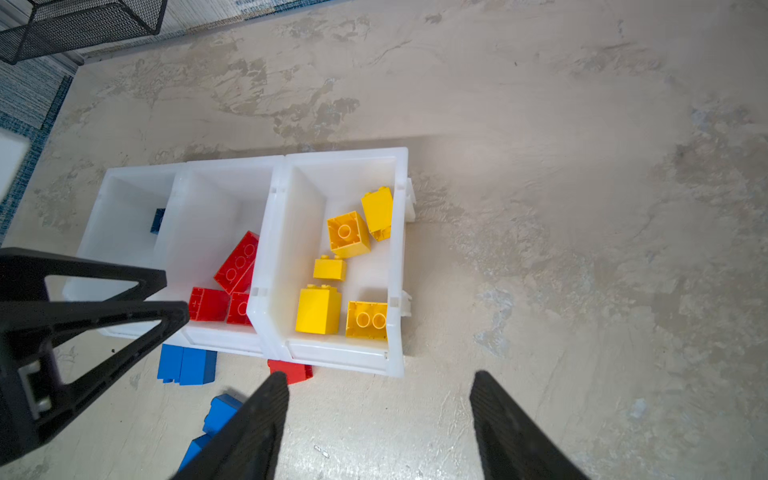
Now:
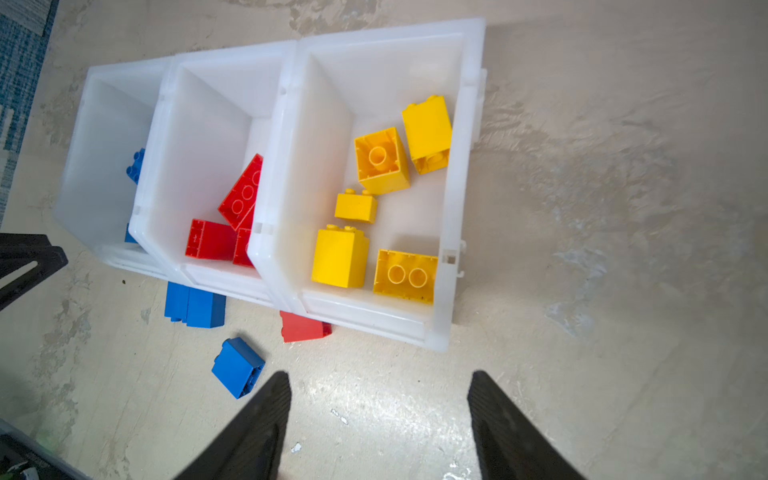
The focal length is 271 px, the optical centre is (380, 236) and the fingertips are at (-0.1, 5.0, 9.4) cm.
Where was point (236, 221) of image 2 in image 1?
[229, 286]
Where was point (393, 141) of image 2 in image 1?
[355, 220]
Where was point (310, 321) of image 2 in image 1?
[295, 366]
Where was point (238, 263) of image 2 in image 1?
[231, 322]
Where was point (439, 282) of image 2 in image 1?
[389, 321]
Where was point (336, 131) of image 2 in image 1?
[312, 213]
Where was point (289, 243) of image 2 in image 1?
[279, 302]
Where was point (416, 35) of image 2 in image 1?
[365, 157]
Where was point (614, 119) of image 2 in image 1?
[504, 198]
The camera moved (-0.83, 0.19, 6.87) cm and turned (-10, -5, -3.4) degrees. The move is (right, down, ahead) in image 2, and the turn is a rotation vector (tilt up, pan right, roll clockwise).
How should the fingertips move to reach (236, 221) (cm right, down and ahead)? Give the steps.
In image 1: (229, 286)
Lens distortion: small
With the camera's turn undone = (229, 286) rotated by (10, 5, 3.4) degrees = (259, 229)
Parallax in x = 259 - 236 = 23 px
Pixels from centre = 259 - 380 = -121 px
Depth = (focal length * move right - pixels from centre * move ahead) / parallax = (271 * (-0.83) - (-121) * 6.87) / 23 = (-224.93 - (-831.27)) / 23 = 606.34 / 23 = 26.4 cm
Right of the camera = (x - centre x) * depth / focal length = (236 - 380) * 26.4 / 271 = -14.0 cm
Down from the camera = (y - centre y) * depth / focal length = (221 - 236) * 26.4 / 271 = -1.5 cm
From the fingertips = (right, down, depth) - fingertips = (-14.0, -1.5, 26.4) - (-0.1, 5.0, 9.4) = (-13.9, -6.5, 17.0) cm
Would the fingertips close on that exact spot? no
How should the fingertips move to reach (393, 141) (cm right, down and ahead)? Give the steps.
In image 1: (355, 220)
Lens distortion: small, but non-square pixels can throw off triangulation
Depth ≈ 20.2 cm
Right of the camera ≈ 1.0 cm
Down from the camera ≈ -6.6 cm
From the fingertips = (right, down, depth) - fingertips = (1.0, -6.6, 20.2) - (-0.1, 5.0, 9.4) = (1.1, -11.6, 10.8) cm
Would the fingertips close on that exact spot? no
